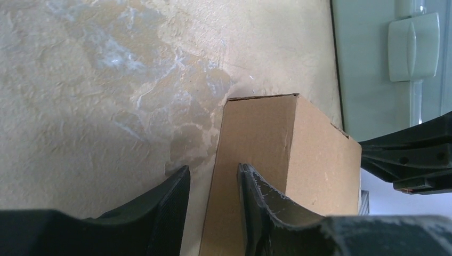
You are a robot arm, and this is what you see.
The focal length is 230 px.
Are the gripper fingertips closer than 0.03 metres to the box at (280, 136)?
no
